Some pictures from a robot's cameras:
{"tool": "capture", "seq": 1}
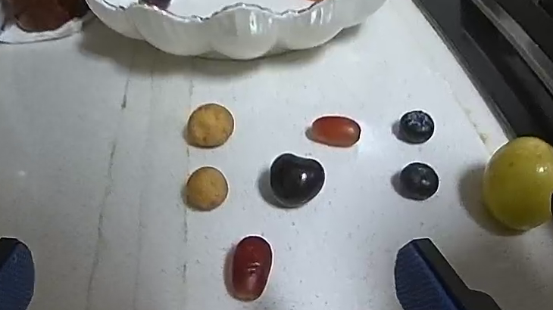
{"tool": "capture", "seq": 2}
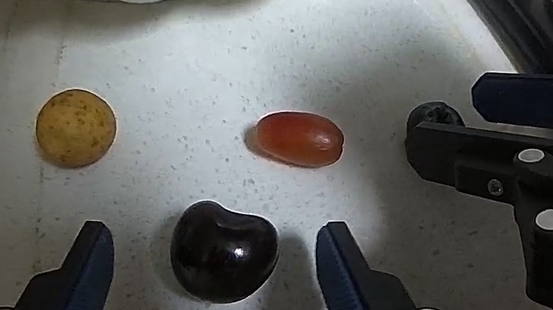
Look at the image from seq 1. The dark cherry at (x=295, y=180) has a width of 2.9 cm.
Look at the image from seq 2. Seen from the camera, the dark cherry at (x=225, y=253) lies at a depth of 11.6 cm.
